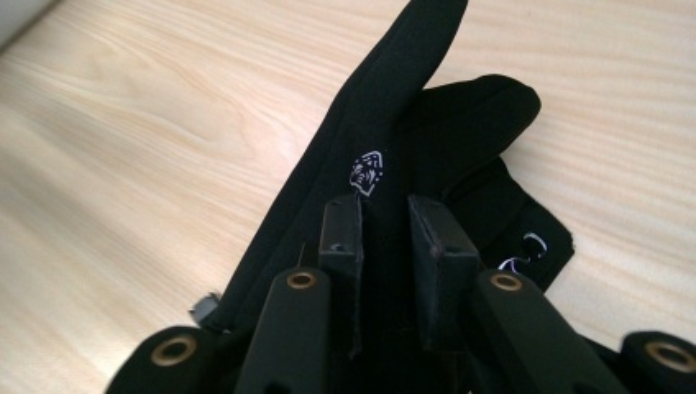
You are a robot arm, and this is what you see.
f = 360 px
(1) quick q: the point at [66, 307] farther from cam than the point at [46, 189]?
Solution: nope
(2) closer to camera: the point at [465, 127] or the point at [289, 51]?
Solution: the point at [465, 127]
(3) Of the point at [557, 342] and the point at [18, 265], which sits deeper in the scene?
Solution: the point at [18, 265]
